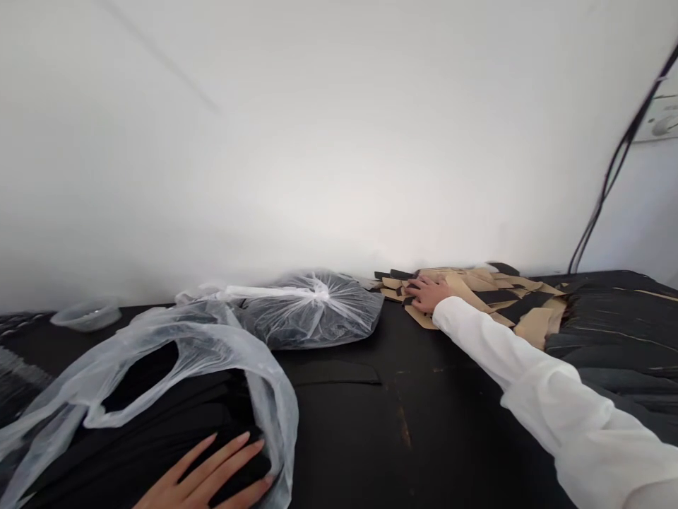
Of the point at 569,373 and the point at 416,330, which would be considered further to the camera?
the point at 416,330

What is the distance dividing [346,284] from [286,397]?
0.279 metres

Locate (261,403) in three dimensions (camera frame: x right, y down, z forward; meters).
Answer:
(-0.115, 0.296, 0.343)

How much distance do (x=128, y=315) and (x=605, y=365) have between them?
1.110 metres

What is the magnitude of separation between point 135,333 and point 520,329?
26.79 inches

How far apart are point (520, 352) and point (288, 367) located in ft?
1.261

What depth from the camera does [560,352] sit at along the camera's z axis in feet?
1.210

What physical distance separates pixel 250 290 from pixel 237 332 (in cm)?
9.8

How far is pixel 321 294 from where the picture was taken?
466 millimetres

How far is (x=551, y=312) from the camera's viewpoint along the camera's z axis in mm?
440

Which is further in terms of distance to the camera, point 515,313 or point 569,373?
point 515,313

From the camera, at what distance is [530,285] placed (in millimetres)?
544

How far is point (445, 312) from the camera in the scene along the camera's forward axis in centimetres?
42.6

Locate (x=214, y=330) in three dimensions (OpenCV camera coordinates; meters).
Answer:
(-0.211, 0.174, 0.399)

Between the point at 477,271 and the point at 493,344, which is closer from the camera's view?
the point at 493,344

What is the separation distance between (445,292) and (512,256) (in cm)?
28.7

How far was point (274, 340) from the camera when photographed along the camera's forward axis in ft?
1.479

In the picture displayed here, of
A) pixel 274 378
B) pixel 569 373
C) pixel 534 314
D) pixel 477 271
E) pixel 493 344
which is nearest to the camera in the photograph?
pixel 569 373

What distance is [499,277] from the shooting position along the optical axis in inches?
22.02

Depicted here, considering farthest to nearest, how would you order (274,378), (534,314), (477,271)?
(477,271) → (534,314) → (274,378)

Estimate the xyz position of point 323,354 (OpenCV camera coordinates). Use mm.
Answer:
(-30, 266, 452)

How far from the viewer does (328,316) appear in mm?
453

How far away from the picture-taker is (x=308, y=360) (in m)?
0.444
